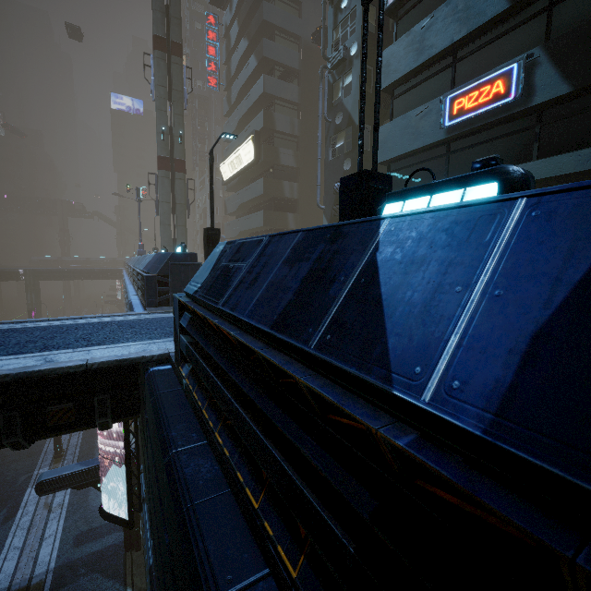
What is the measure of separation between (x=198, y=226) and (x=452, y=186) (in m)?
65.5

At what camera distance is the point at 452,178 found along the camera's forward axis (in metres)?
2.41

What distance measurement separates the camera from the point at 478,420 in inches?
31.8

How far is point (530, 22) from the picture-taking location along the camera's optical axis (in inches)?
328

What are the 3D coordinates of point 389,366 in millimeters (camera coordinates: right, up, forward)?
(352, -266, 1111)

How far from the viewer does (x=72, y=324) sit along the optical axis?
7.71 meters

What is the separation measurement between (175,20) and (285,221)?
17868 millimetres

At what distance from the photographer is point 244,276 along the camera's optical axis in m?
2.87

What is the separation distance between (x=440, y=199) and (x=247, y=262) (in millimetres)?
1872

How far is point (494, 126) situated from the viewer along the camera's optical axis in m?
9.16

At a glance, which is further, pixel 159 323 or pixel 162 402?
pixel 159 323

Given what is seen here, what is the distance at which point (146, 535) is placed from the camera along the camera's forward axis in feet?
28.2

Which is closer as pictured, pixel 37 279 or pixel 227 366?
pixel 227 366

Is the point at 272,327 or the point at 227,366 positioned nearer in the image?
the point at 272,327

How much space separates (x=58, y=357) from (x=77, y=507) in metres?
17.6

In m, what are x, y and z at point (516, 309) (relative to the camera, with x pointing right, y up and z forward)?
(0.68, -0.04, 0.91)

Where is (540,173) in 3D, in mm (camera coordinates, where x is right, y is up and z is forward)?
(6637, 3312, 8000)

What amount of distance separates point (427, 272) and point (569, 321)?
0.52 metres

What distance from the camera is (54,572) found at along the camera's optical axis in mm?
13109

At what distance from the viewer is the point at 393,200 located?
2932mm

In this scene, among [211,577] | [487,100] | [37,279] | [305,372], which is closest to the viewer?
[305,372]

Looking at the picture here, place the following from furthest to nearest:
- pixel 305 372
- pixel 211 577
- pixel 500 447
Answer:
1. pixel 211 577
2. pixel 305 372
3. pixel 500 447

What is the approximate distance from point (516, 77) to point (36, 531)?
89.8ft
